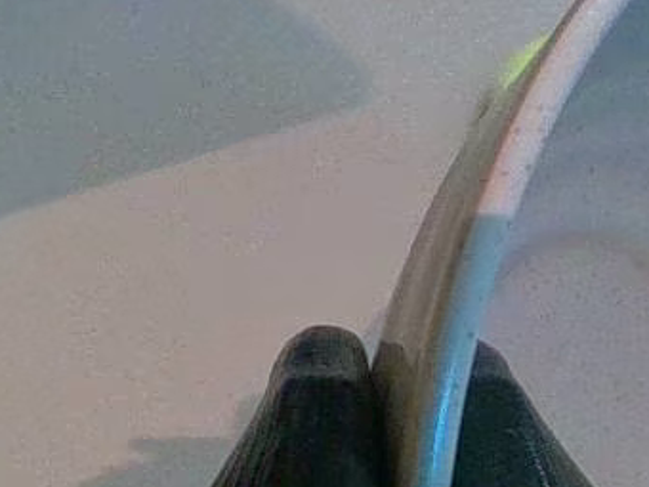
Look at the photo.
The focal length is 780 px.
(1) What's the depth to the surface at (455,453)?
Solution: About 66 mm
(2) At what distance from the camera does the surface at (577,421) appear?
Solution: About 143 mm
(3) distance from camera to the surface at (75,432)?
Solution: About 222 mm
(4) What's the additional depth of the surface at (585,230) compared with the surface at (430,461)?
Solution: About 70 mm
